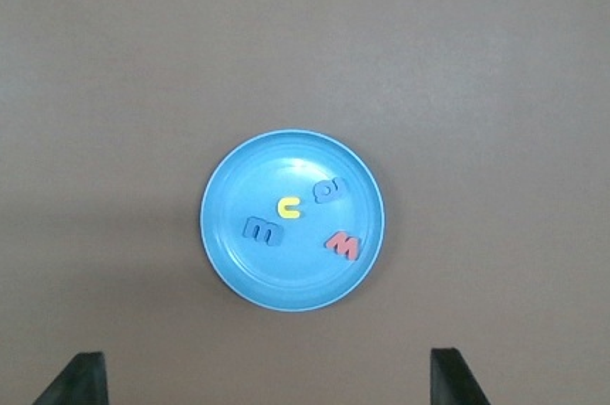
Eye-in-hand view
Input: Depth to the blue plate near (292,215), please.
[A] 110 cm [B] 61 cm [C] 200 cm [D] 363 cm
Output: [B] 61 cm
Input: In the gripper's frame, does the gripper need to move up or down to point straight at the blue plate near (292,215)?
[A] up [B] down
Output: [B] down
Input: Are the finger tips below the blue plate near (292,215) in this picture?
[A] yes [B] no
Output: [A] yes
